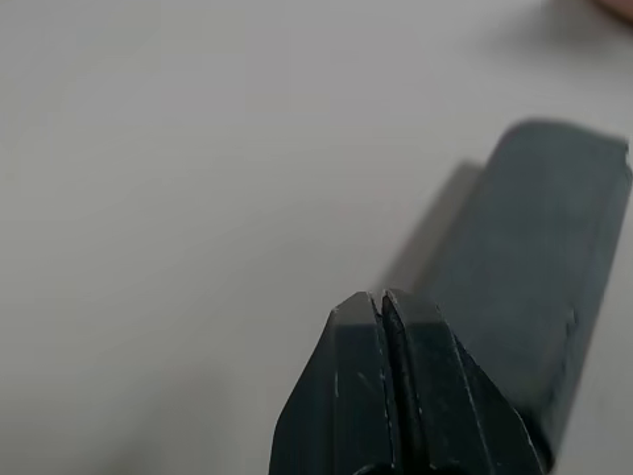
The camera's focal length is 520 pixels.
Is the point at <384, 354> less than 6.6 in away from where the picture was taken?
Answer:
yes
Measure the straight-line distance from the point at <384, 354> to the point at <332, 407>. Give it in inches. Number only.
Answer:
0.5
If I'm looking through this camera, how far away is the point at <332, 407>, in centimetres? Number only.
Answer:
6.2
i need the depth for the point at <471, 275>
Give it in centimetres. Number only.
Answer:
16.5
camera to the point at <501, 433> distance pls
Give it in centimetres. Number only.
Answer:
6.0
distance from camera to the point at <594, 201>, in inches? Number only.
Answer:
7.6
